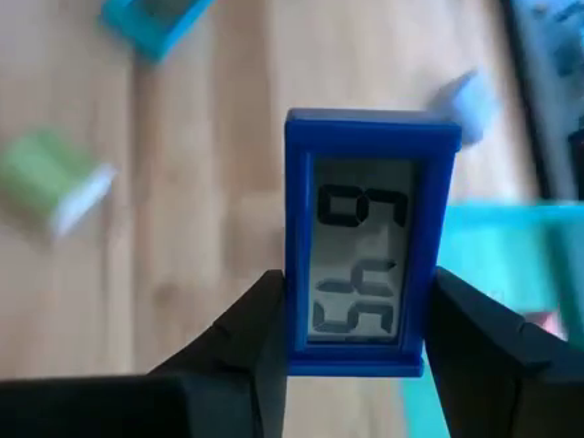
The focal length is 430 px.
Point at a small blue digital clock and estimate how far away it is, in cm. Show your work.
Position in the image: (370, 238)
Edge pixels: (286, 242), (439, 242)
Span in the image = 439 - 286 = 153 px
Real span ≈ 3.2 cm
Depth = focal length * real span / span in the image = 430 * 3.2 / 153 = 9.0 cm
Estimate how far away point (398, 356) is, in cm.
9.9
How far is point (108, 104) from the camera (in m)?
0.21
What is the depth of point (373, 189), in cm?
8.7
